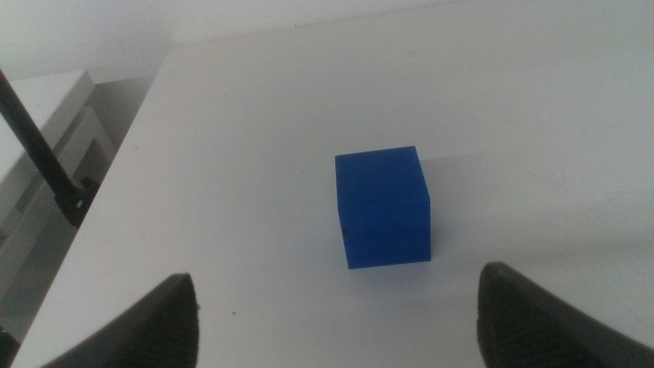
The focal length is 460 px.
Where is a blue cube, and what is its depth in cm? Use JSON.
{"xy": [380, 208], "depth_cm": 23.2}
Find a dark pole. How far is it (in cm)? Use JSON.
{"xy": [40, 153], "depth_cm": 42.3}
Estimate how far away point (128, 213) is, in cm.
33.7
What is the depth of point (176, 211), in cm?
33.0
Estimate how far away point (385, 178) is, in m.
0.246
